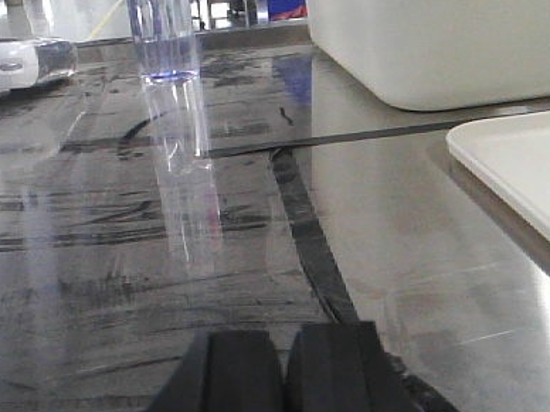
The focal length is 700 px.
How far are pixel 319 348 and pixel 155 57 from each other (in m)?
0.615

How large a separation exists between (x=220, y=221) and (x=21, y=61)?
13.37 inches

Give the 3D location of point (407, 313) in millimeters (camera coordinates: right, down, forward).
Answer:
(53, 44, 281)

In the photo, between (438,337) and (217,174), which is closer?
(438,337)

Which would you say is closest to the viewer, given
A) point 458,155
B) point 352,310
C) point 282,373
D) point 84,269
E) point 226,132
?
point 282,373

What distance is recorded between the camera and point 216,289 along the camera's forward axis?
12.28 inches

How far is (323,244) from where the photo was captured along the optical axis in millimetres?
343

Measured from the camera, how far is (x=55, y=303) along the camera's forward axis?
0.312 m

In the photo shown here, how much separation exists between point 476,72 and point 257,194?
20.2cm

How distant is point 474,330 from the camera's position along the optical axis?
0.267m

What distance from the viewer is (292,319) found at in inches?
11.21

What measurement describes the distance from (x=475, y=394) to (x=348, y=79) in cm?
43.3

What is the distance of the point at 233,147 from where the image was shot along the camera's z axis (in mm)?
489

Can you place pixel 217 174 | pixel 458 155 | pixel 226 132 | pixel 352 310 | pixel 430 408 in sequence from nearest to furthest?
1. pixel 430 408
2. pixel 352 310
3. pixel 458 155
4. pixel 217 174
5. pixel 226 132

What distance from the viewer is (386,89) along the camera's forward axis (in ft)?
1.721

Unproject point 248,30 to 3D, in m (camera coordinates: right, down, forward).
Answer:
(-0.031, -0.211, 0.835)

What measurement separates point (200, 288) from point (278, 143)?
195 mm

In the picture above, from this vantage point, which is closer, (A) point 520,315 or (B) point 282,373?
(B) point 282,373

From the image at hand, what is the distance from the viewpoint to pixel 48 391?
0.255 m

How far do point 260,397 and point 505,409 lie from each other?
15.8 centimetres

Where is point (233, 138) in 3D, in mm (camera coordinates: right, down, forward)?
(-30, -50, 509)

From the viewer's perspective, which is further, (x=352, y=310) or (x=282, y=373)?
(x=352, y=310)

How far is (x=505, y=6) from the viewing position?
48.3 centimetres
